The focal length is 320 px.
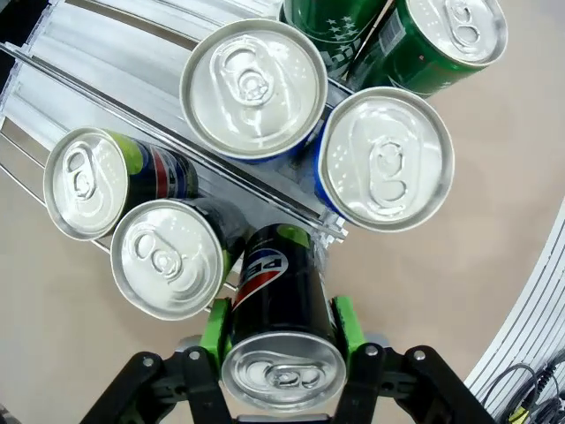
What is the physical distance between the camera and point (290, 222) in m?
0.248

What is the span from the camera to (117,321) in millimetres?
264

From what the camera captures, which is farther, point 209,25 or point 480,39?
point 209,25

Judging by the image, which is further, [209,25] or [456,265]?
[456,265]

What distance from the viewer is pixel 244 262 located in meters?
0.174

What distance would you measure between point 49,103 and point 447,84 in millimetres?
325

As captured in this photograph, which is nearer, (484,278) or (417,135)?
(417,135)

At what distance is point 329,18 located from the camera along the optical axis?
0.123m

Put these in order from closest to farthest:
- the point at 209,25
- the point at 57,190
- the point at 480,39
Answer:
the point at 480,39, the point at 57,190, the point at 209,25

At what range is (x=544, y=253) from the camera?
0.400 m

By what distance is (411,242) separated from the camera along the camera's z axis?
25.6cm

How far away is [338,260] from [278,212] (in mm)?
64

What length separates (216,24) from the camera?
0.229 m

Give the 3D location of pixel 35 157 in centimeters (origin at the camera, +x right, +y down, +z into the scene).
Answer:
(-24.6, -5.6, 24.4)

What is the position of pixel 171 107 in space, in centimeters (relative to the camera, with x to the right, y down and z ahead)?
(-9.1, -8.7, 23.7)

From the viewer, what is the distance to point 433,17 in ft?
0.330

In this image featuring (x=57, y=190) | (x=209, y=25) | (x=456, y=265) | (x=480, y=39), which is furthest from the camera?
(x=456, y=265)

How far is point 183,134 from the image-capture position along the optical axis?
24.0 centimetres

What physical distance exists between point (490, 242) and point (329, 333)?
0.760 ft

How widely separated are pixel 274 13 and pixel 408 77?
0.494 ft

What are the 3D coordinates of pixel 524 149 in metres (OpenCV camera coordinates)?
(0.240, -0.064, 0.247)

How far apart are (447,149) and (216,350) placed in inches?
4.49
